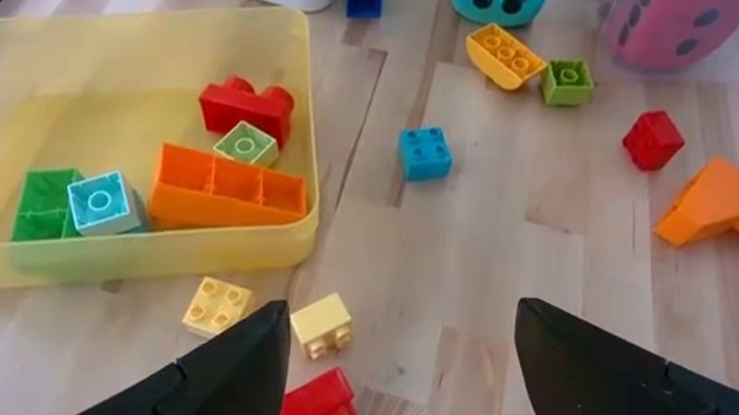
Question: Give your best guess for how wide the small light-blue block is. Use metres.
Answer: 0.038 m

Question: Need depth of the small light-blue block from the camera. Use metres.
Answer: 0.353 m

